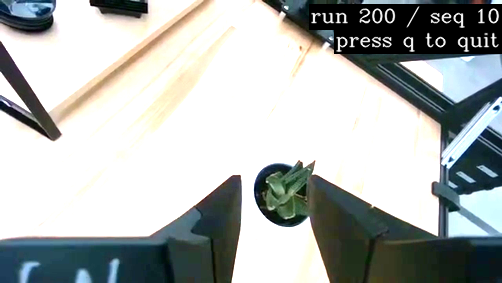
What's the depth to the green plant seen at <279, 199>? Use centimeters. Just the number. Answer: 24.6
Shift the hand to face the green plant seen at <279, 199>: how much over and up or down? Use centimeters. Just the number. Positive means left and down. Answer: (-1.5, +7.9)
